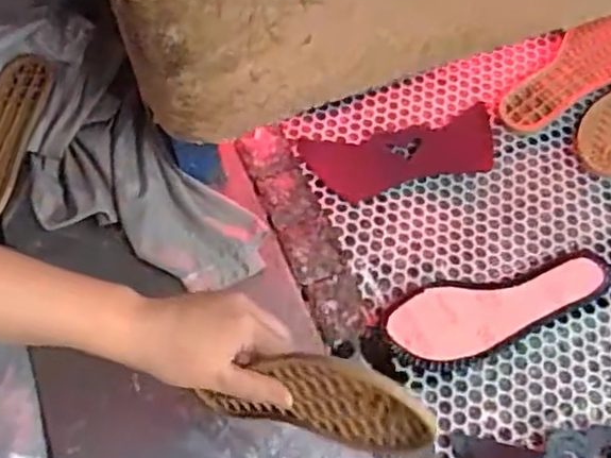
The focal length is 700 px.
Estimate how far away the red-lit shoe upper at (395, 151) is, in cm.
75.5
